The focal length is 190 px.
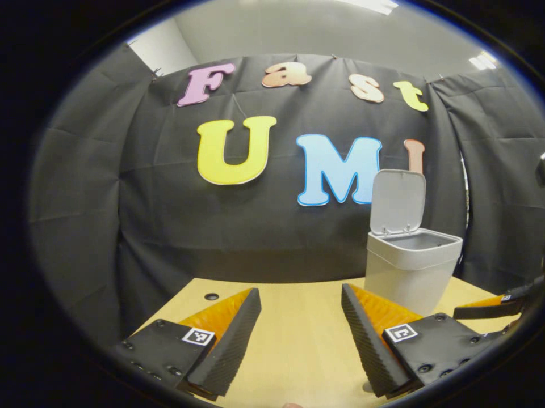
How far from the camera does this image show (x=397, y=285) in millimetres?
289

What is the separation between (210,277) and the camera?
0.742m

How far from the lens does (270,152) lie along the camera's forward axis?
2.339 ft

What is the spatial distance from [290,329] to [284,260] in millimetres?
360

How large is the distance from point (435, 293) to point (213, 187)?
0.852 metres

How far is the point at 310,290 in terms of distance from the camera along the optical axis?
2.098 feet

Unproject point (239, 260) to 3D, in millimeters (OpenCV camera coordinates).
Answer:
(-147, 270, 734)

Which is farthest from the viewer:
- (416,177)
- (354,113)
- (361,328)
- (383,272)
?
(354,113)

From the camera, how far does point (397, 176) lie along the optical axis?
44.3cm

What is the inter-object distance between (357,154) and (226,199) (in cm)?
59.8

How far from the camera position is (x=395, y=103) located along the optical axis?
2.287ft

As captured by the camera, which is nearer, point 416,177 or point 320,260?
point 416,177

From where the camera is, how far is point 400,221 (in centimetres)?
45.2

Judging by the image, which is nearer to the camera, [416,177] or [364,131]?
[416,177]

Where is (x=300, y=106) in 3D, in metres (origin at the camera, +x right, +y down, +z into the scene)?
(0.112, -0.509, 0.712)

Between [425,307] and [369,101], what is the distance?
1028 millimetres

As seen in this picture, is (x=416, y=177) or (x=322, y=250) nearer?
(x=416, y=177)

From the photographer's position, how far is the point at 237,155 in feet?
2.376

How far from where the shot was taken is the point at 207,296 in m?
0.590

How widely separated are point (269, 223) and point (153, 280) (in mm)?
745

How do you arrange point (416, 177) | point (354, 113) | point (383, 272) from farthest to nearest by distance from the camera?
point (354, 113) > point (416, 177) > point (383, 272)

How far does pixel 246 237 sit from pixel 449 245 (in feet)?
2.278

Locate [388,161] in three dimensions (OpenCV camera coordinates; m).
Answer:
(0.540, -0.240, 0.715)
